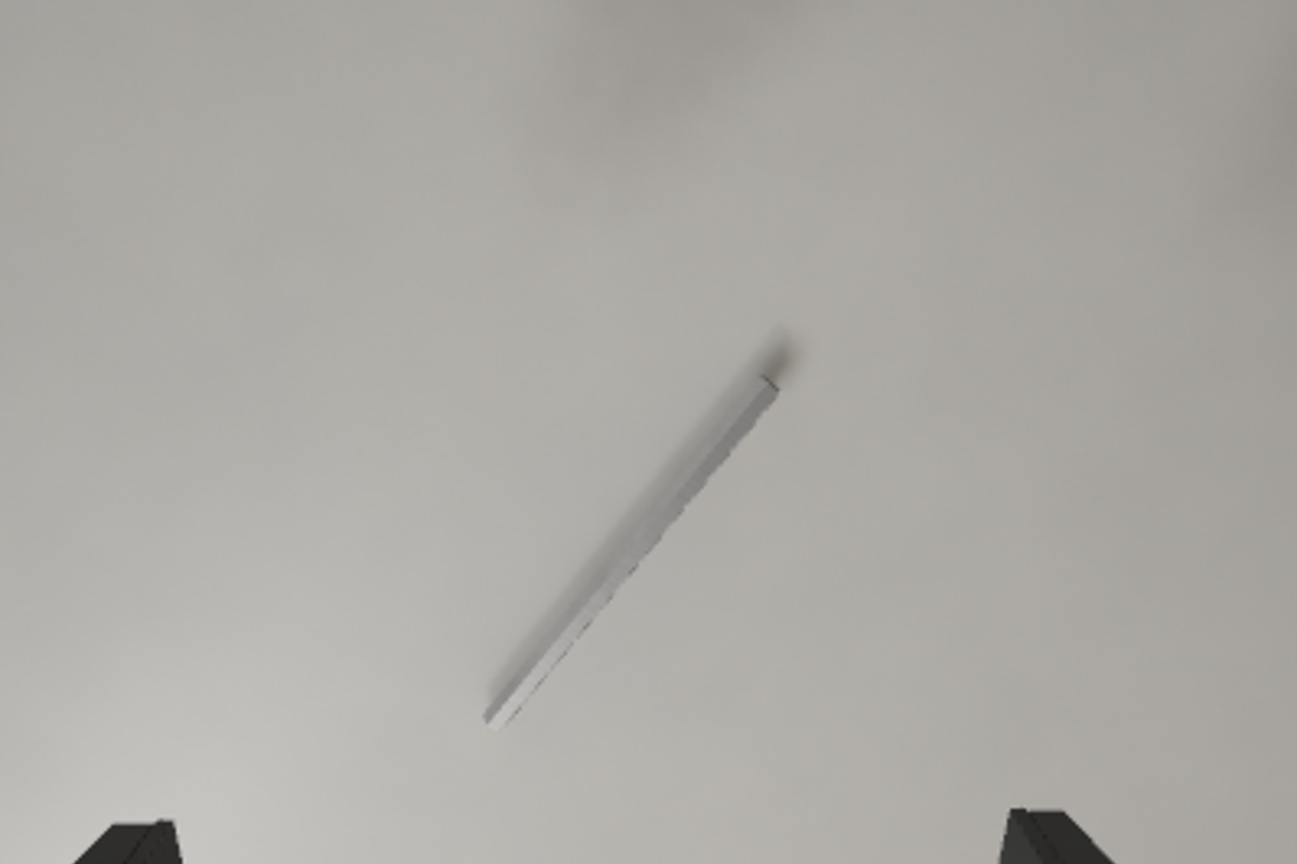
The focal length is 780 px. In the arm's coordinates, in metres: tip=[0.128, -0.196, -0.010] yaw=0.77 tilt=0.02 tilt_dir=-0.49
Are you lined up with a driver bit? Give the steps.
Driver bit: pixel (633, 549)
Going straight down, the gripper lands at: (602, 595)
Gap right in the image ≈ 0.005 m
Gap up in the image ≈ 0.009 m
Image right, in the arm's axes = (cos(yaw), sin(yaw)) = (cos(0.77), sin(0.77)) = (0.718, 0.696)
Image up, in the arm's axes = (-sin(yaw), cos(yaw)) = (-0.696, 0.718)
Move = gap right · image right + gap up · image up = 0.005 · (0.718, 0.696) + 0.009 · (-0.696, 0.718) = (-0.003, 0.010) m
Target = tip + move = (0.128, -0.196) + (-0.003, 0.010) = (0.125, -0.186) m
Distance to move = √((-0.003)² + 0.010²) = 0.010 m
Lined up (within 0.02 m)? 0.010 < 0.02, so yes
